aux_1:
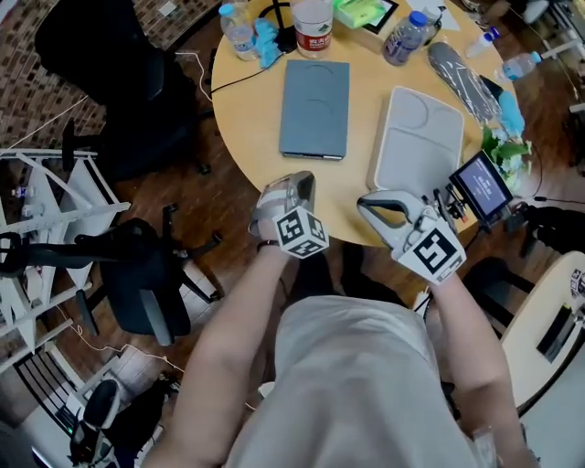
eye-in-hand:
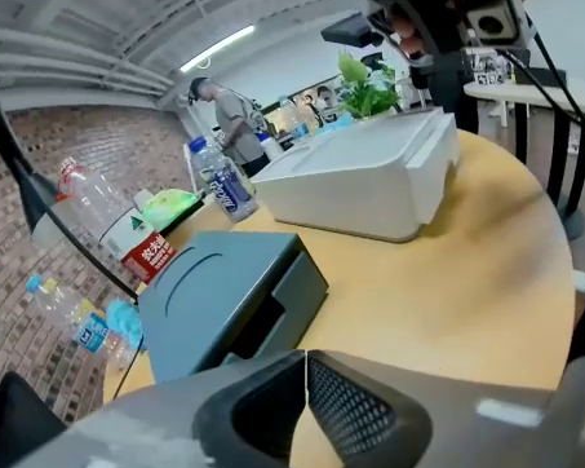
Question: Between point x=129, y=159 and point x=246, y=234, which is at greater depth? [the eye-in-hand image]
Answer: point x=129, y=159

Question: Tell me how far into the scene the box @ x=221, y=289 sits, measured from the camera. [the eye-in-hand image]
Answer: about 13.2 cm

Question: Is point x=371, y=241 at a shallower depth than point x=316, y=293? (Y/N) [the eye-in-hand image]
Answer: N

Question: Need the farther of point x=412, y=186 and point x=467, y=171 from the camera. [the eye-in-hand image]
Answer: point x=467, y=171

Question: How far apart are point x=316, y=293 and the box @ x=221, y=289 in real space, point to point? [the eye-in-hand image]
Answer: about 7.6 cm

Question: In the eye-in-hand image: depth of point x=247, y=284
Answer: about 12.0 cm

